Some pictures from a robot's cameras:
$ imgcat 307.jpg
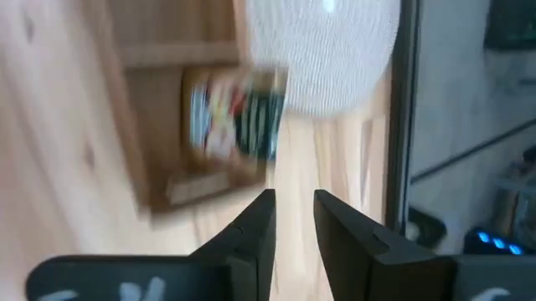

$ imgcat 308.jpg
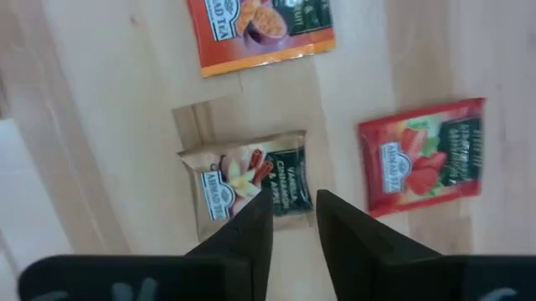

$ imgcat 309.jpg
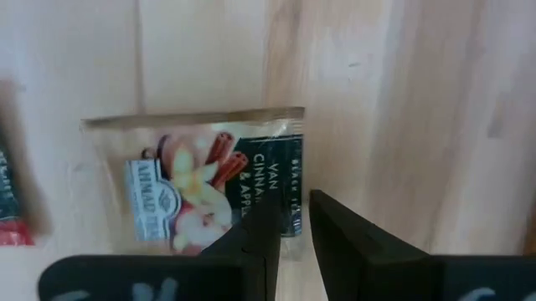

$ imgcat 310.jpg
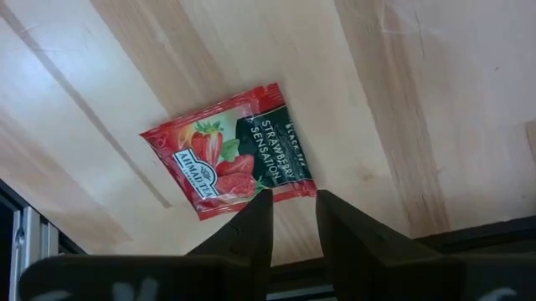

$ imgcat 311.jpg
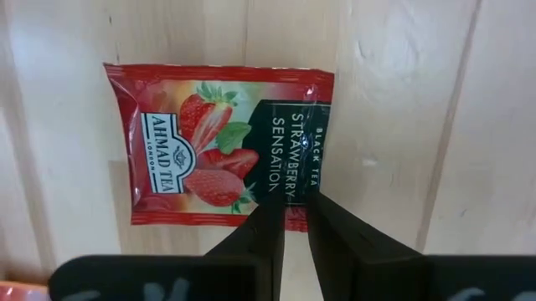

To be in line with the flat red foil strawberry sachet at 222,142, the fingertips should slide 26 mm to the left.
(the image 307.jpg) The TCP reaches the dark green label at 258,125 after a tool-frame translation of 17 mm to the left, 15 mm up and 55 mm forward.
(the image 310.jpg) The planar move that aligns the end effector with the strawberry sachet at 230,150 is 30 mm to the left and 7 mm up.
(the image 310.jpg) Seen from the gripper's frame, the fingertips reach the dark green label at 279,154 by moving 5 mm to the left, 7 mm up and 32 mm forward.
